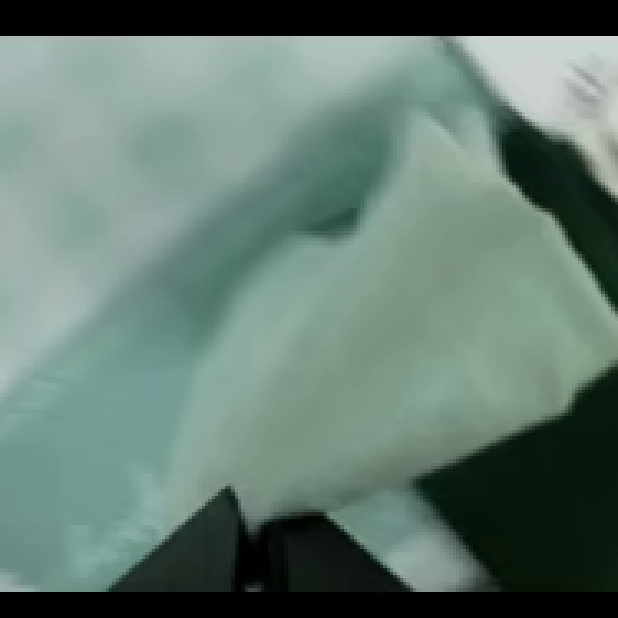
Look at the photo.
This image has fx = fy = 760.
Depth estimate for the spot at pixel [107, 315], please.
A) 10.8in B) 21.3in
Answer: B) 21.3in
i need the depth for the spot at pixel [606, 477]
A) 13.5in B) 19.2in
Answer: B) 19.2in
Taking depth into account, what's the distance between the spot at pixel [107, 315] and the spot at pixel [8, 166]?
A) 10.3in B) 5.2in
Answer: B) 5.2in
